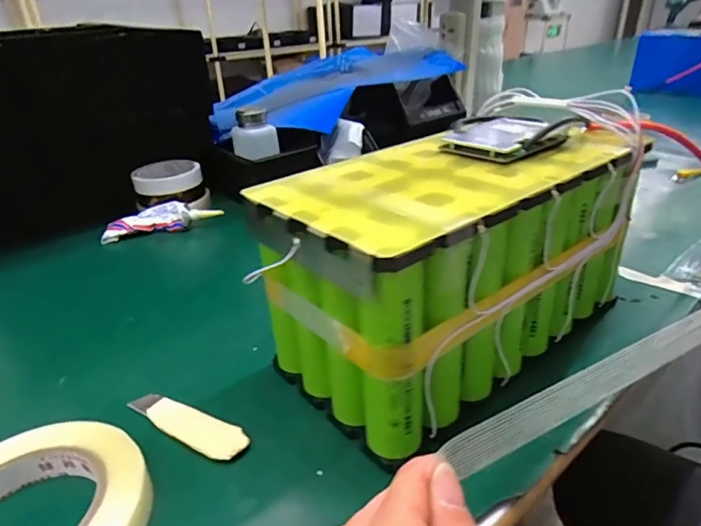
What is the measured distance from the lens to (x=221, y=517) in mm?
259

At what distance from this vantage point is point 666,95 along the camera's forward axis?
3.901ft

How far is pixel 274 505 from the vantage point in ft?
0.87

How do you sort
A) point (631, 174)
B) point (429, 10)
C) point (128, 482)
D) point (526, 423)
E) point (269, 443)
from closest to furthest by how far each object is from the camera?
point (526, 423) < point (128, 482) < point (269, 443) < point (631, 174) < point (429, 10)

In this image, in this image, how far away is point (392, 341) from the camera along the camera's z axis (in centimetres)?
24.0

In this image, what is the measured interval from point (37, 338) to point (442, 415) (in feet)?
1.53

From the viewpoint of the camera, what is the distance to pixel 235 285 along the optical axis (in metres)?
0.49

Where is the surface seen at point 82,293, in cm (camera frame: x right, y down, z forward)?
(-31.6, 3.6, 56.4)

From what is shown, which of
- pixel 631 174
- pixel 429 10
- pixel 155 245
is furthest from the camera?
pixel 429 10

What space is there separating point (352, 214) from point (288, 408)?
0.502 feet

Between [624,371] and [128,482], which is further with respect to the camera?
[128,482]

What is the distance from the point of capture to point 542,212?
28.6 cm

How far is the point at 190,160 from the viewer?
671 mm

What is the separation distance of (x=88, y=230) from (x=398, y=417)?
0.52m

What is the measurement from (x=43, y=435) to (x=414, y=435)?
0.729 feet

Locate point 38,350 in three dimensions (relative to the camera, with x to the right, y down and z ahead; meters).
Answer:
(-0.339, 0.095, 0.519)

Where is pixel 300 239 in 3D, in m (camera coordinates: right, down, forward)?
(-0.028, -0.013, 0.261)

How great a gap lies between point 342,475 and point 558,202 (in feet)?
0.69

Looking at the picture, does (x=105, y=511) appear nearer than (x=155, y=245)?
Yes

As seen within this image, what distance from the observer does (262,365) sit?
372 millimetres

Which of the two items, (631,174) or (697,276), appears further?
(697,276)

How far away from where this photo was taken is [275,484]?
0.911 feet

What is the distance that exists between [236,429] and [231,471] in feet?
0.10
